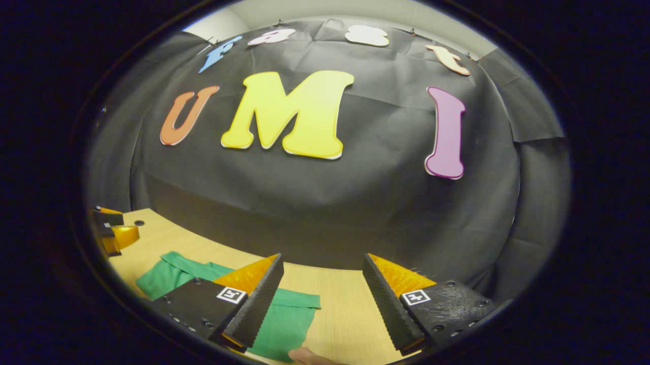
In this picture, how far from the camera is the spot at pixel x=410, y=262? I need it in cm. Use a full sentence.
The spot at pixel x=410, y=262 has a depth from the camera of 43.4cm.
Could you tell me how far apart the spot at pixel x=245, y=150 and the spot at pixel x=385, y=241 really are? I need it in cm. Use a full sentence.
The distance separating the spot at pixel x=245, y=150 and the spot at pixel x=385, y=241 is roughly 48.6cm.
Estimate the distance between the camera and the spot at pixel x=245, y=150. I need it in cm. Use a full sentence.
In this image, the depth of the spot at pixel x=245, y=150 is roughly 39.8cm.
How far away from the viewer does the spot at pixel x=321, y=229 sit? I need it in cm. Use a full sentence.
In this image, the depth of the spot at pixel x=321, y=229 is roughly 40.6cm.
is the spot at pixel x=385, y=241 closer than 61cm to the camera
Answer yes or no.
Yes.
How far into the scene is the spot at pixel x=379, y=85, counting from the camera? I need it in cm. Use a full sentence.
From the lens, the spot at pixel x=379, y=85 is about 38.2cm away.
